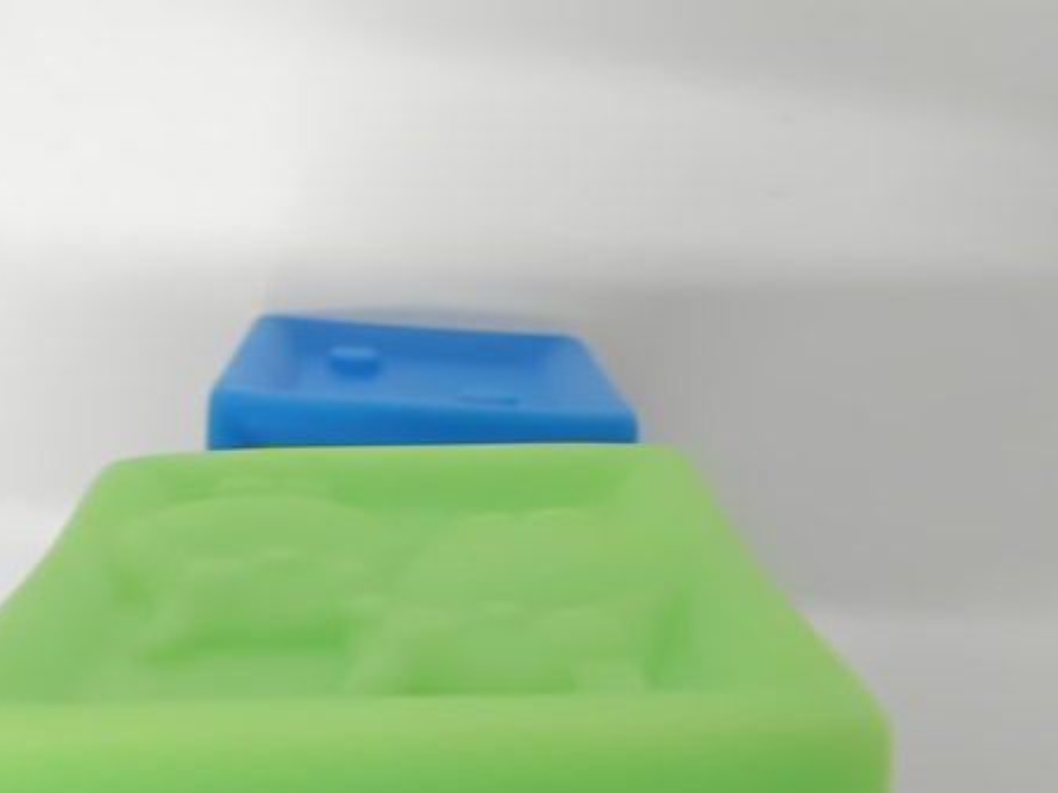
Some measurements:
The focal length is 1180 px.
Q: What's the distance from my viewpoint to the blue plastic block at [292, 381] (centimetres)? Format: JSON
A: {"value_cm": 15.7}
